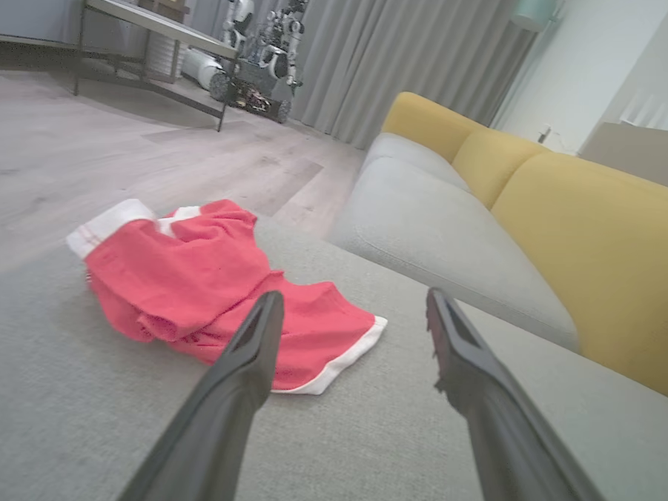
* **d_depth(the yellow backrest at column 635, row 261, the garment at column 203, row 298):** 470 mm.
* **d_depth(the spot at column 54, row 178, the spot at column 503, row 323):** 619 mm.
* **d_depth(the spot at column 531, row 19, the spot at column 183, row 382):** 2517 mm.
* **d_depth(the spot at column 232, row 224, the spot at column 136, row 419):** 162 mm.
